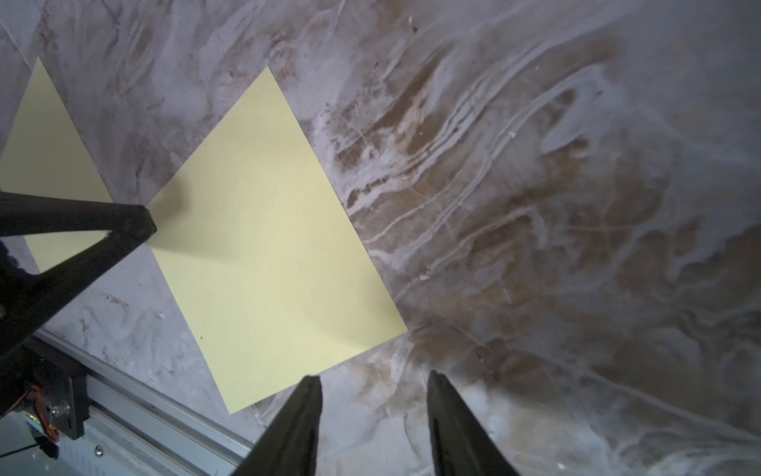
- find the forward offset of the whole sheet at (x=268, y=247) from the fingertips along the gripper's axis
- 7.1 cm.
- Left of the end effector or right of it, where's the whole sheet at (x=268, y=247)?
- Left.
